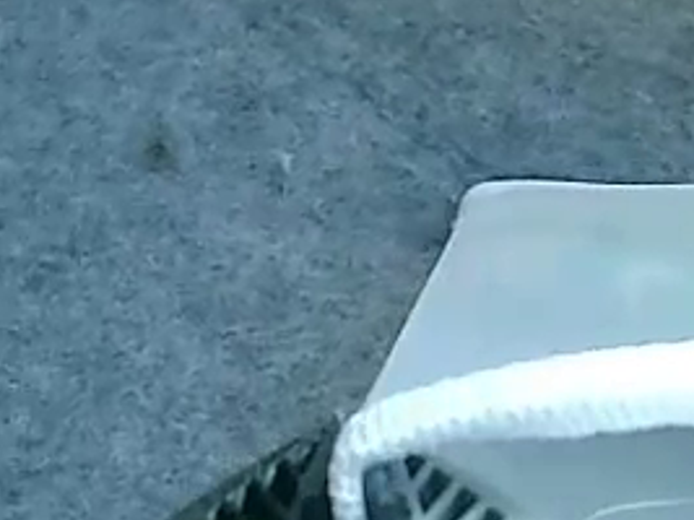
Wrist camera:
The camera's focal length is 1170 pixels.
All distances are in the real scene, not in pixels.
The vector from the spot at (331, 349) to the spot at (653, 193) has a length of 9.7 centimetres.
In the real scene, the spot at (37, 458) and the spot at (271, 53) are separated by 12.8 centimetres, point to point.
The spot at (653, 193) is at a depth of 31.6 centimetres.
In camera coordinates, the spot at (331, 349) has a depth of 30.3 centimetres.
